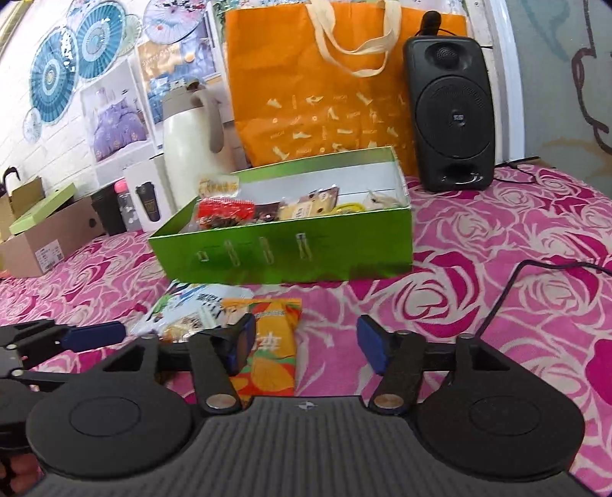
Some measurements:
Check whether the distance from the camera to the orange packet @ x=275, y=344 exceeds 0.3m. Answer yes or no.
no
Compute the norm of the vector from the surface at x=212, y=144 to the green box @ x=287, y=252. Use m. Roughly is fine.
0.26
Calculate the distance from the surface at x=103, y=311 to the orange packet @ x=275, y=344. Use m. Roughly is fine.
0.24
